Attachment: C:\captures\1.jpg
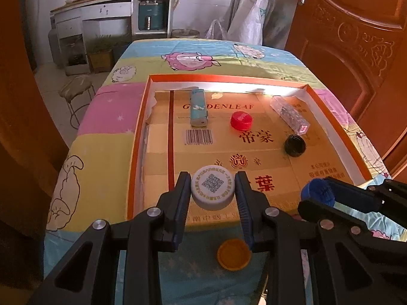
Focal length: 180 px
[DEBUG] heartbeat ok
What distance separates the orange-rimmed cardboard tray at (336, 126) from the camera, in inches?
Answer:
around 10.1 inches
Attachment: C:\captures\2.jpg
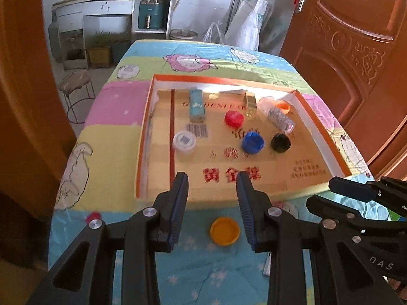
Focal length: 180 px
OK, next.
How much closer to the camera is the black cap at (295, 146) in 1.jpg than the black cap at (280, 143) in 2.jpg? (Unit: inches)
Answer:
1.4 inches
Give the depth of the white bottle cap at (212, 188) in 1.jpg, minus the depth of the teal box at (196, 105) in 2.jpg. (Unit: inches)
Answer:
-6.8 inches
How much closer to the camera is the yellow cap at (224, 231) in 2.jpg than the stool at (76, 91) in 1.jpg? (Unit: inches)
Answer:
27.6 inches
